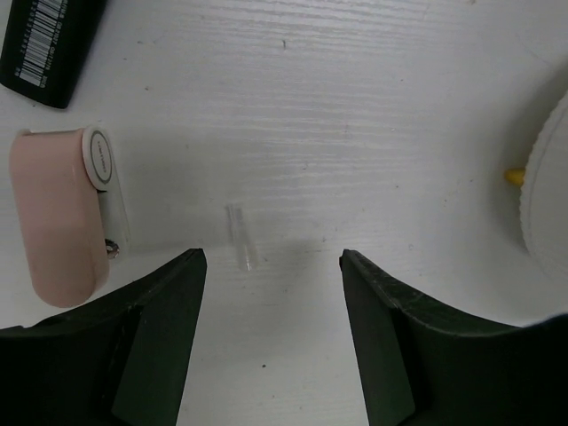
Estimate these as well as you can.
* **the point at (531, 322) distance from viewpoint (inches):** 9
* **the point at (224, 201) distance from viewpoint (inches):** 7
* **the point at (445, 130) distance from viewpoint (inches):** 7
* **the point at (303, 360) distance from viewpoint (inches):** 8
